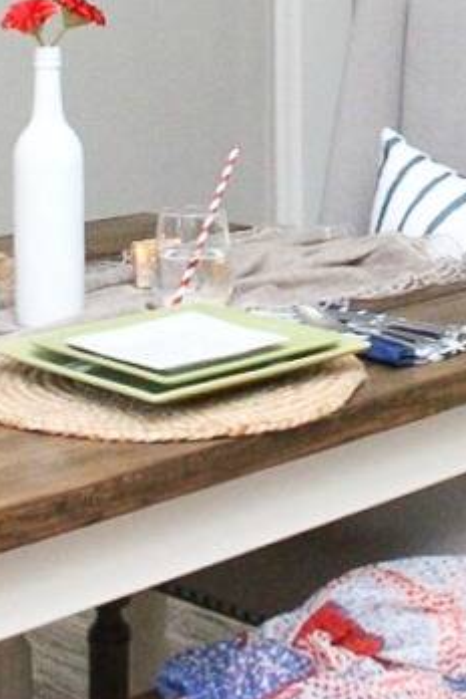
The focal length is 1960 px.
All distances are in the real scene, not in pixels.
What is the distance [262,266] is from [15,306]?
0.31 metres

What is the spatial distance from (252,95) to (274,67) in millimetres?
88

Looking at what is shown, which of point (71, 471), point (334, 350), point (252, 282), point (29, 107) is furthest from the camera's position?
point (29, 107)

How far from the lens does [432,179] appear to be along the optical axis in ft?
8.36

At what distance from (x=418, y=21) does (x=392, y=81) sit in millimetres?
94

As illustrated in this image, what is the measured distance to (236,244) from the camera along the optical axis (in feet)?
7.90

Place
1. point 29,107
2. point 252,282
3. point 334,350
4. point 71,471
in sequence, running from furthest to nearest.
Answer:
point 29,107, point 252,282, point 334,350, point 71,471

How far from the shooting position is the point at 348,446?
1.82 meters

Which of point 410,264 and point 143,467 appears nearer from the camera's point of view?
point 143,467

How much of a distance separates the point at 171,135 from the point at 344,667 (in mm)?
3022

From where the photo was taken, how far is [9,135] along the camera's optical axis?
430 cm

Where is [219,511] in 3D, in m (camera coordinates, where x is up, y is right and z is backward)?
(-0.14, -0.01, -1.70)

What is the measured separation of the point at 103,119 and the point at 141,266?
7.64 ft

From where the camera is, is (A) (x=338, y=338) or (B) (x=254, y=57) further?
(B) (x=254, y=57)

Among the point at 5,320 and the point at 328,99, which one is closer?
the point at 5,320

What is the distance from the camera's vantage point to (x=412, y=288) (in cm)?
219

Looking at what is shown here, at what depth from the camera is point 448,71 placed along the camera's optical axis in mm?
2723

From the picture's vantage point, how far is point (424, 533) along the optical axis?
7.74 feet

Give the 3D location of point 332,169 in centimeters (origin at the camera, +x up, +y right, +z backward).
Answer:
(26, 14, -282)

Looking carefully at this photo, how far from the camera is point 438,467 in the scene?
1935 millimetres

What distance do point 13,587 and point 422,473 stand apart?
20.5 inches

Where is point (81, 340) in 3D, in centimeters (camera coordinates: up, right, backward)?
(1, -14, -181)

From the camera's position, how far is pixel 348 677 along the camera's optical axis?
66.6 inches
